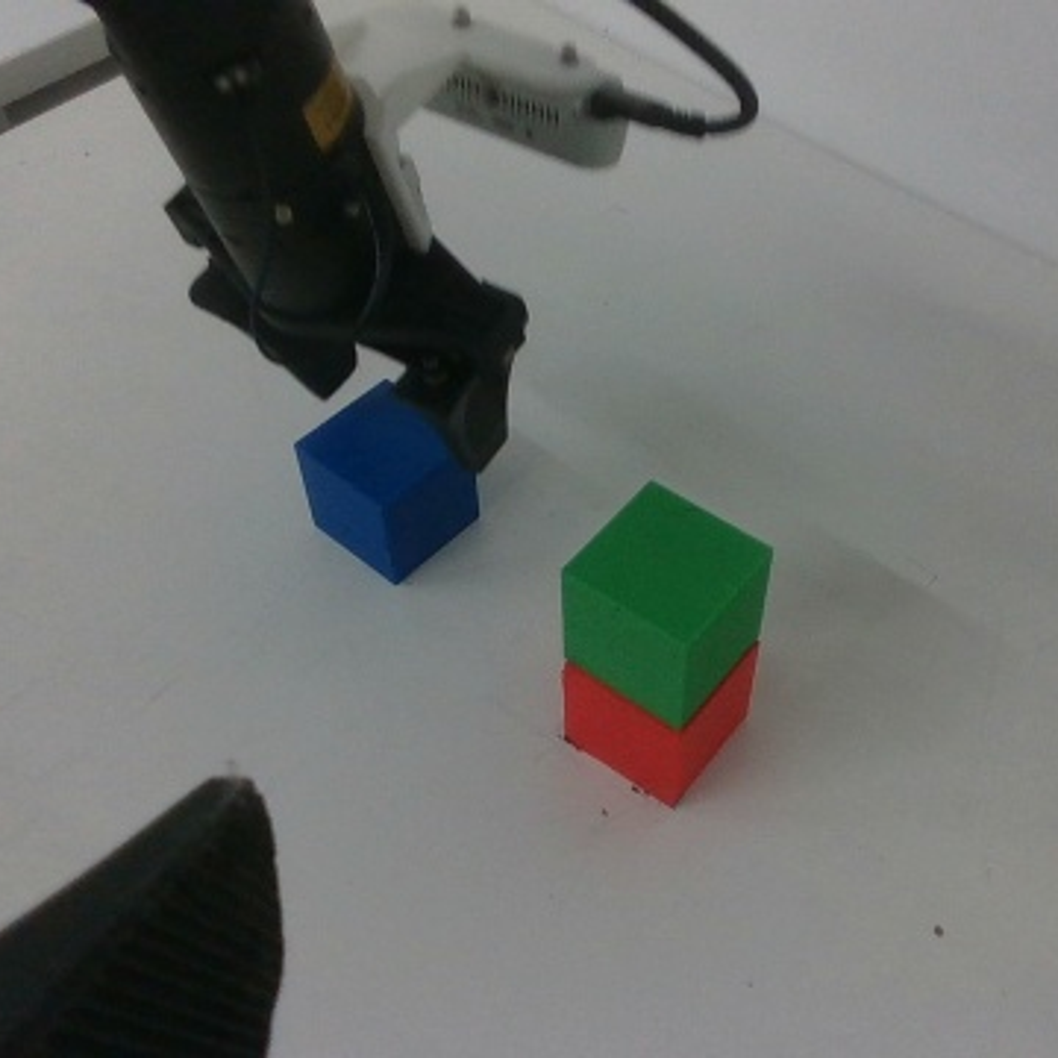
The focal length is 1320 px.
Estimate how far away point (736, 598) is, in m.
0.415
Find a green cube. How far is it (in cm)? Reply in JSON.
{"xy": [665, 577], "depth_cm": 41.5}
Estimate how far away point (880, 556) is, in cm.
56.1
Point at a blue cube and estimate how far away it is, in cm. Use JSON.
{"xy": [392, 495], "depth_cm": 50.2}
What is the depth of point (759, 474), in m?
0.588
